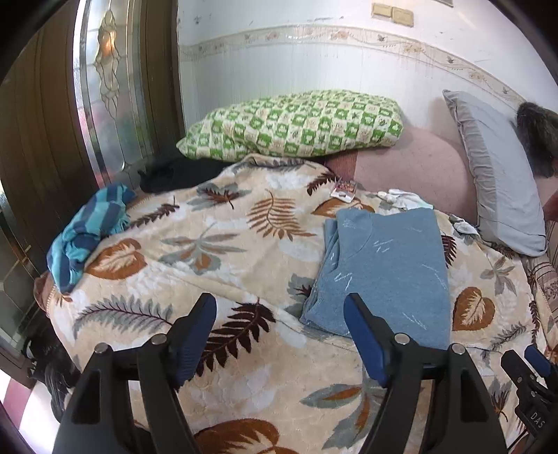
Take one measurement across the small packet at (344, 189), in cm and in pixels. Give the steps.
Real size ≈ 5.9 cm
Edge pixels: (334, 185), (355, 193)
Size in pixels = √((355 - 334)² + (193 - 185)²) = 22 px
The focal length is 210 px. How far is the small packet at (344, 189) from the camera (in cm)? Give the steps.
Depth = focal length · real size / size in pixels = 210 · 5.9 / 22 = 56.3 cm
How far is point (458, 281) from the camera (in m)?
0.328
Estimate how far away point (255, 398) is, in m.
0.196
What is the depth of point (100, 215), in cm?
35.3
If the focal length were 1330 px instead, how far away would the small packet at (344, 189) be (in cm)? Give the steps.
Depth = focal length · real size / size in pixels = 1330 · 5.9 / 22 = 356.7 cm
